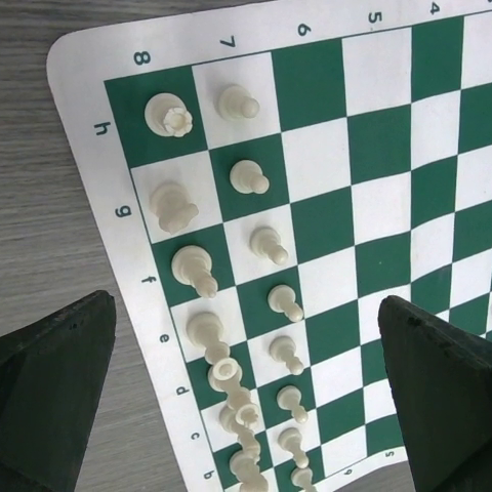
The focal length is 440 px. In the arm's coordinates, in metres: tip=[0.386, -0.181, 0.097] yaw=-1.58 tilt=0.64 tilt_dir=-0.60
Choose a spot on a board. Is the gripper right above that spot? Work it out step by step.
Board: pixel (393, 84)
Going straight down, the gripper lands at: (187, 235)
Offset right in the image ≈ 0.110 m
Offset up in the image ≈ 0.069 m
Image right, in the arm's axes = (cos(yaw), sin(yaw)) = (cos(-1.58), sin(-1.58)) = (-0.009, -1.000)
Image up, in the arm's axes = (-sin(yaw), cos(yaw)) = (1.000, -0.009)
Move = offset right × image right + offset up × image up = 0.110 × (-0.009, -1.000) + 0.069 × (1.000, -0.009) = (0.068, -0.111) m
New position = tip + move = (0.386, -0.181) + (0.068, -0.111) = (0.454, -0.292) m
Distance to move = √(0.068² + (-0.111)²) = 0.130 m
Lined up (within 0.02 m)? 0.130 ≥ 0.02, so no
